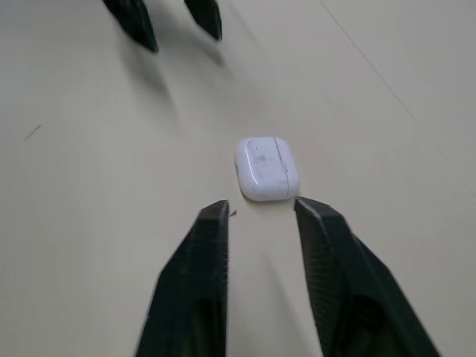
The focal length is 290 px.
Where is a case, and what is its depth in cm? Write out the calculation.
Location: (266, 168)
Opposite edges: (236, 174), (295, 164)
Size in the image = √((295 - 236)² + (174 - 164)²) = 60 px
Real size ≈ 4.2 cm
Distance from the camera = focal length × real size / size in the image = 290 × 4.2 / 60 = 20.3 cm
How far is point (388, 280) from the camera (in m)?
0.062
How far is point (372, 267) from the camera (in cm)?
6.3
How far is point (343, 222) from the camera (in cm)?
7.4
